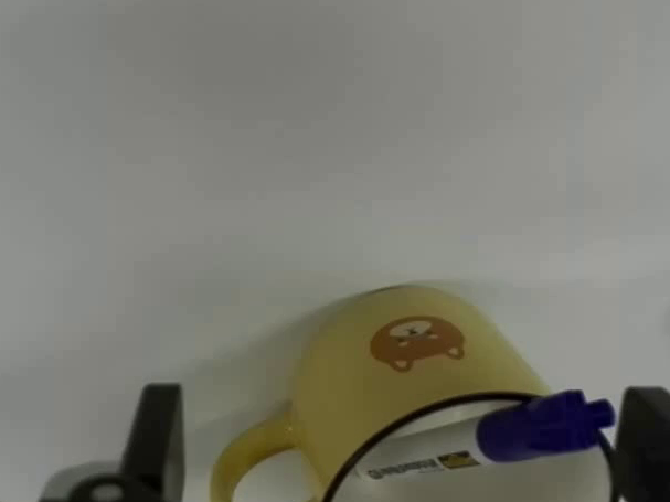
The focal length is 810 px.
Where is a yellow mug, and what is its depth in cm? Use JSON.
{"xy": [407, 351], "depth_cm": 25.9}
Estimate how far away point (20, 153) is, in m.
0.27
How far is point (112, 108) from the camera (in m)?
0.26
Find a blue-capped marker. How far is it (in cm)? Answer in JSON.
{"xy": [550, 426], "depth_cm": 21.1}
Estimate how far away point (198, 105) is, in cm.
26.4
